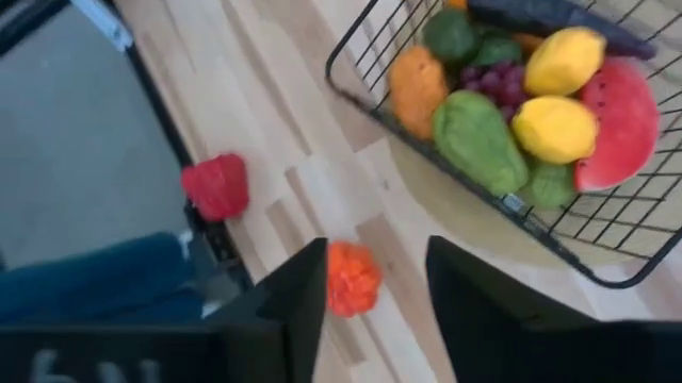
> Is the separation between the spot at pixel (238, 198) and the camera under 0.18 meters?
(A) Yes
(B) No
B
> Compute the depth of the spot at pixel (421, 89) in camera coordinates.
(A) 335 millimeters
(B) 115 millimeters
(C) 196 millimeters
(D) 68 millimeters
A
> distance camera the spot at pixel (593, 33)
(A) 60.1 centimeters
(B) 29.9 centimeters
B
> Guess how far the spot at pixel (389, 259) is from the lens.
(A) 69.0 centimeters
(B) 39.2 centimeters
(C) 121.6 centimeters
B
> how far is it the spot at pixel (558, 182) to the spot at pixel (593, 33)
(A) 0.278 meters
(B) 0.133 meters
B
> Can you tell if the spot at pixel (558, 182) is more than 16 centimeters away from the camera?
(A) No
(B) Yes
B
